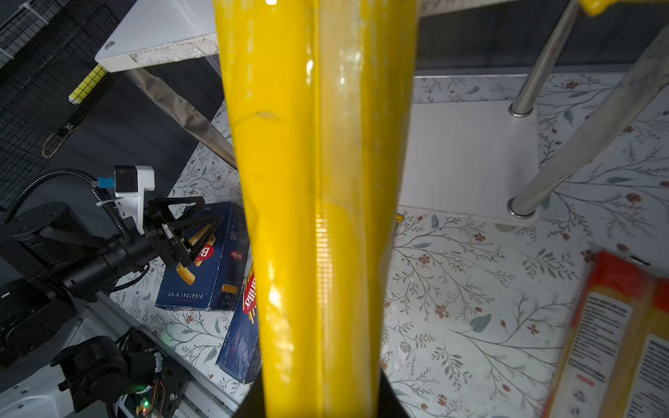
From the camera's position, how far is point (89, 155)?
56.1 cm

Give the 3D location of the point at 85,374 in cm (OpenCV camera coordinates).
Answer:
(-35.7, 24.2, 35.2)

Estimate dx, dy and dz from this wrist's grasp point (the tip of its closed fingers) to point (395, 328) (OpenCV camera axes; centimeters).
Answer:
(11.5, 13.1, 27.0)

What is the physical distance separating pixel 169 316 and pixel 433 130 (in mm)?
645

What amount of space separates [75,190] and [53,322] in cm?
39.8

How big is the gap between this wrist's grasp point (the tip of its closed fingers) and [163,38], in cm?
27.3

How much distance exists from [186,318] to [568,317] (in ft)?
2.123

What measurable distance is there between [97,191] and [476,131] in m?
0.564

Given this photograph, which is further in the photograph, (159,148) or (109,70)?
(159,148)

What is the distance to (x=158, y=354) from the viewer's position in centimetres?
47.2

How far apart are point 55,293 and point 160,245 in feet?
0.394

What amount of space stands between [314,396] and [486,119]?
0.457m

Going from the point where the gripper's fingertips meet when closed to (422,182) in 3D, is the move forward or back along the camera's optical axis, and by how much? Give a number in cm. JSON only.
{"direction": "forward", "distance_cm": 28.0}

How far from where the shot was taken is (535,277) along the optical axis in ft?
1.087

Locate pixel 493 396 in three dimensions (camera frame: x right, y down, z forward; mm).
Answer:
(220, 232, 299)

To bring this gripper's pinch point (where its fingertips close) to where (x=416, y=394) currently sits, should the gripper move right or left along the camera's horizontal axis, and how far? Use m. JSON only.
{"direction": "right", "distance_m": 0.133}

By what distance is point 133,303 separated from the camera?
0.564 meters

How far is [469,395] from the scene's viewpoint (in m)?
0.307

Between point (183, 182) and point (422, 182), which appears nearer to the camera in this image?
point (422, 182)

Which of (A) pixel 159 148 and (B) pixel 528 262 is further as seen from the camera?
(A) pixel 159 148

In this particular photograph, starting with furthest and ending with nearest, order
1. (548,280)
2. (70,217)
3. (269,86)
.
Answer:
(548,280), (70,217), (269,86)

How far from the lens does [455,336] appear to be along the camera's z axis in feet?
1.102

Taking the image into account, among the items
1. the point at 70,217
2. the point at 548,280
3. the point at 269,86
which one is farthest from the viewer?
the point at 548,280

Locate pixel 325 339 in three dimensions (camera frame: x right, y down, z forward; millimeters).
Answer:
(1, 28, 52)

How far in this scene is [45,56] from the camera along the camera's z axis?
1.517 feet

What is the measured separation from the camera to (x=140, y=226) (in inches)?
13.47

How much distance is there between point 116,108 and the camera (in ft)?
1.925
